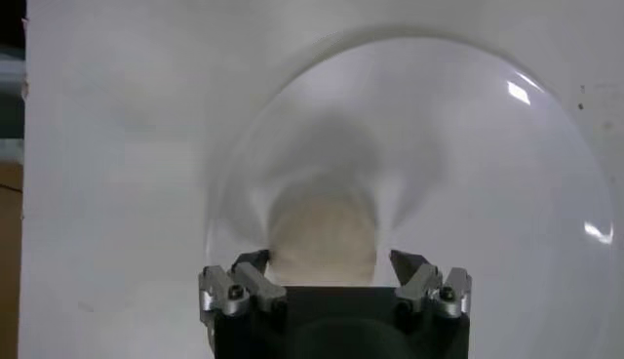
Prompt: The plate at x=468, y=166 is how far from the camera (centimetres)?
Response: Roughly 26.3 centimetres

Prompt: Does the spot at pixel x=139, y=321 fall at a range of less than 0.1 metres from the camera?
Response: No

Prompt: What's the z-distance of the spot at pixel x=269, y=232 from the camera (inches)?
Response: Roughly 10.0 inches

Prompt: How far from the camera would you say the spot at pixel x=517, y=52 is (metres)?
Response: Roughly 0.274 metres

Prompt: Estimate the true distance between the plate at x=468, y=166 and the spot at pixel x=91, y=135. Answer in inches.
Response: Roughly 11.5 inches

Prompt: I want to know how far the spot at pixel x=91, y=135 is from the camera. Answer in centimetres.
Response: Roughly 23.6 centimetres

